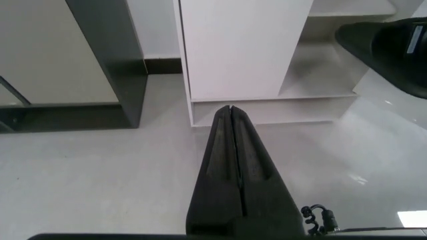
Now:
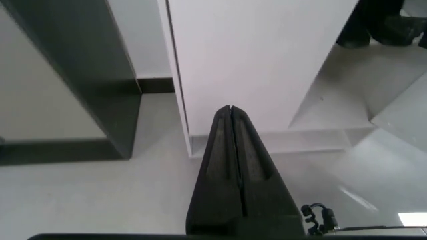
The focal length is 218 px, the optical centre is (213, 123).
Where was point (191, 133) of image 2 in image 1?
[192, 98]
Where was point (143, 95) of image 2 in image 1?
[149, 76]
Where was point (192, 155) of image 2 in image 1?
[194, 124]
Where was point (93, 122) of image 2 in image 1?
[109, 86]
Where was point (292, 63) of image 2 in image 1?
[277, 27]
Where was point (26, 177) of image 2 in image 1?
[46, 143]
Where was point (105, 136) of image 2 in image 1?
[119, 103]
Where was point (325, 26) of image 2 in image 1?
out of view
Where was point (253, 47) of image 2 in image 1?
[243, 11]
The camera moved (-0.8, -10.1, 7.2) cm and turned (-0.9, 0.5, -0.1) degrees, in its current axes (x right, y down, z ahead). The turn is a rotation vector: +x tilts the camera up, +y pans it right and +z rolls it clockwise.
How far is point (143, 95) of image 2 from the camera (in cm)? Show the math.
In image 1: (149, 76)
Lens distortion: small
Corrected for the turn = (149, 76) rotated by (0.9, -0.5, 0.1) degrees = (147, 72)
Shift in y = 72 - 95 = -23 px
Pixels from centre = 72 - 123 = -51 px
Depth = (focal length * move down - pixels from centre * move ahead) / shift = (218 * (-10.1) - (-51) * 7.2) / (-23) = (-2201.8 - (-367.2)) / (-23) = -1834.6 / (-23) = 79.8 cm
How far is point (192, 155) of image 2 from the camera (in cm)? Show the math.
In image 1: (194, 124)
Lens distortion: small
Corrected for the turn = (194, 124) rotated by (0.9, -0.5, 0.1) degrees = (192, 121)
Shift in y = 121 - 155 = -34 px
Pixels from centre = 121 - 123 = -2 px
Depth = (focal length * move down - pixels from centre * move ahead) / shift = (218 * (-10.1) - (-2) * 7.2) / (-34) = (-2201.8 - (-14.4)) / (-34) = -2187.4 / (-34) = 64.3 cm
